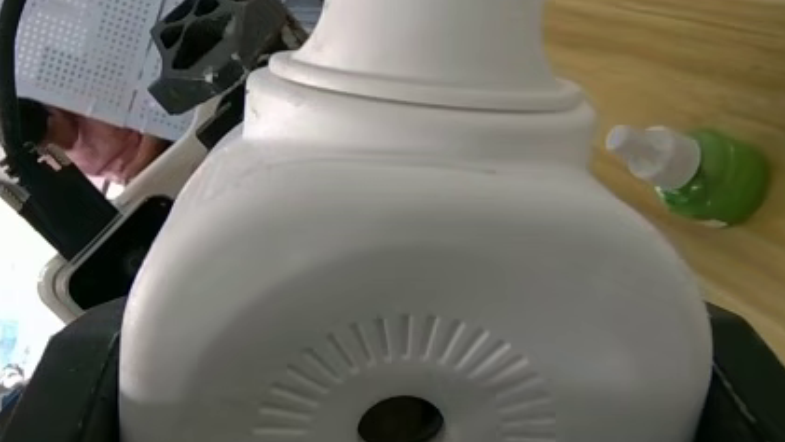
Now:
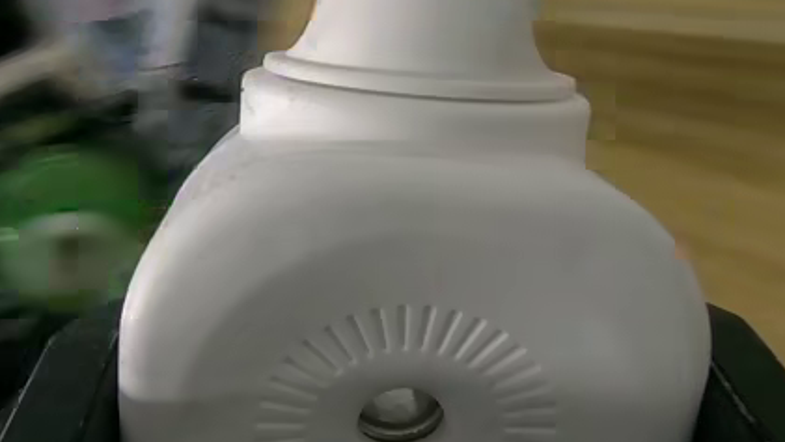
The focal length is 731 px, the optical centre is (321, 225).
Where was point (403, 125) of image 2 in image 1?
moved
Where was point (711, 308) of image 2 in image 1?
on the gripper
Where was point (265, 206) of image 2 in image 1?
moved
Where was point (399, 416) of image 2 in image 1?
moved
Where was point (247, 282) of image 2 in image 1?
moved
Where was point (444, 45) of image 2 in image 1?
moved
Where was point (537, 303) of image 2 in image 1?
moved
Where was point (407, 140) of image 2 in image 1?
moved
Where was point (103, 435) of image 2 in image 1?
on the gripper
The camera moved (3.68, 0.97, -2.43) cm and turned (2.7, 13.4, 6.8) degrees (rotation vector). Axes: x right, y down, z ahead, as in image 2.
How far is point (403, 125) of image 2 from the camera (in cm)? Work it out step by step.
In image 1: it moved, so can't triangulate
Estimated depth ≈ 6.7 cm
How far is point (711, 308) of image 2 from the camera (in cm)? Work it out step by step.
In image 1: it moves with the camera, so can't triangulate
Estimated depth ≈ 8.1 cm
